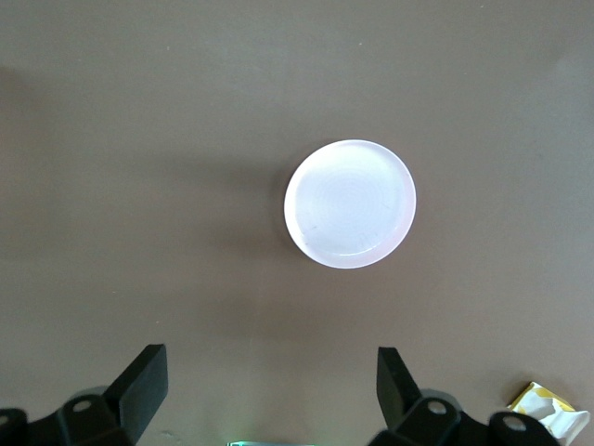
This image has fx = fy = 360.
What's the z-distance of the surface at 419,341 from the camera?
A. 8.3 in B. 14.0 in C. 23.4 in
C. 23.4 in
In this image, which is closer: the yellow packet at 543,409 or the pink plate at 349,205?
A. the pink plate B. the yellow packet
A. the pink plate
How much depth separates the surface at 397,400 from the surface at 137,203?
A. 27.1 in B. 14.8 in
B. 14.8 in
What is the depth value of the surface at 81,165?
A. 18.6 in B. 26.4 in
A. 18.6 in
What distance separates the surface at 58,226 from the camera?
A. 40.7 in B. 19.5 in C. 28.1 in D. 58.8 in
B. 19.5 in
